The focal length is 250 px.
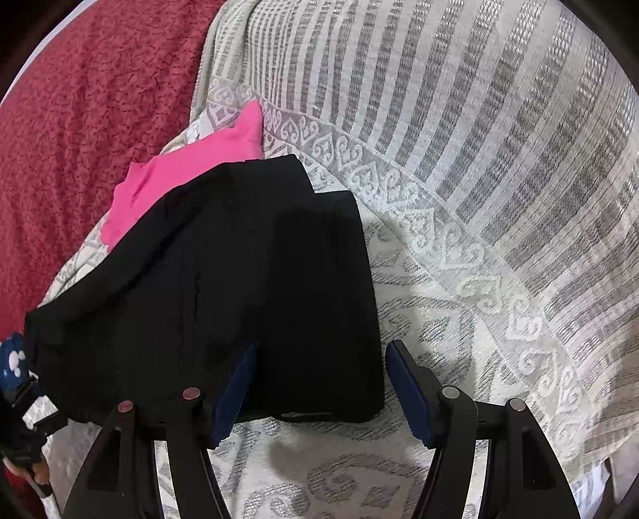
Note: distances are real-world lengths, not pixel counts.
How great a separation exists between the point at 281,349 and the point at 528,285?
15.6cm

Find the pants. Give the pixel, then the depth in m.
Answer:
(240, 287), 0.152 m

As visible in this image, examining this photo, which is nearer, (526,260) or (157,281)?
(526,260)

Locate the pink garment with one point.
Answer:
(183, 166)

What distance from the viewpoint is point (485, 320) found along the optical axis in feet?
0.380

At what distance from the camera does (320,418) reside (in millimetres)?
111

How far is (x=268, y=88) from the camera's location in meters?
0.234

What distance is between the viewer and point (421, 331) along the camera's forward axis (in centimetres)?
12.9

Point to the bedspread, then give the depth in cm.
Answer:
(479,159), 11.2 cm

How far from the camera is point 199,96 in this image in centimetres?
29.1

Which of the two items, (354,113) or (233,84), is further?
(233,84)

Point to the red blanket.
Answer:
[88, 103]

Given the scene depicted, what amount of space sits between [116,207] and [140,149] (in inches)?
4.39

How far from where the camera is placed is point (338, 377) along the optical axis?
11.6cm

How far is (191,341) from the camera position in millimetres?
142

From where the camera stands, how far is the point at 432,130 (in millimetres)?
129

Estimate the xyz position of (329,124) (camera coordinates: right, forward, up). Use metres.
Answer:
(0.009, 0.200, 0.141)

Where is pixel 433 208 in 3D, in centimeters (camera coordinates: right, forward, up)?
(8.0, 15.5, 4.7)

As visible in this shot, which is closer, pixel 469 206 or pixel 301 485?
pixel 301 485

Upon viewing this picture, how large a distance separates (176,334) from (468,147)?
22.7cm

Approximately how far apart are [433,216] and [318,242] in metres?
0.083
